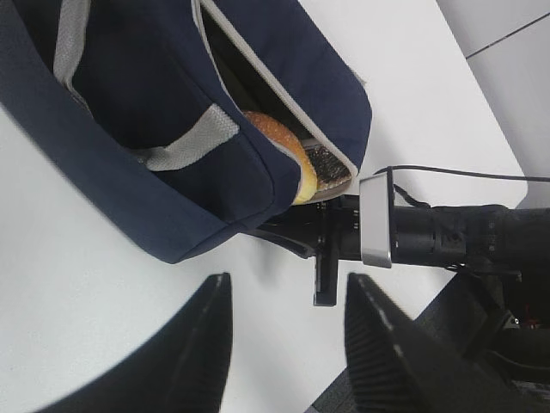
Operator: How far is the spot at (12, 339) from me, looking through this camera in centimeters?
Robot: 32.2
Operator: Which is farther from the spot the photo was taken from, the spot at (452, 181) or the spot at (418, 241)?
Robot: spot at (452, 181)
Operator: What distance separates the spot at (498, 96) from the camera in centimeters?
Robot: 69.4
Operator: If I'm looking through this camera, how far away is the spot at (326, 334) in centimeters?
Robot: 45.6
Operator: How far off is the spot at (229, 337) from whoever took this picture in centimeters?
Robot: 11.5
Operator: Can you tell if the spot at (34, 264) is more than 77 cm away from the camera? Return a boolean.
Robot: false
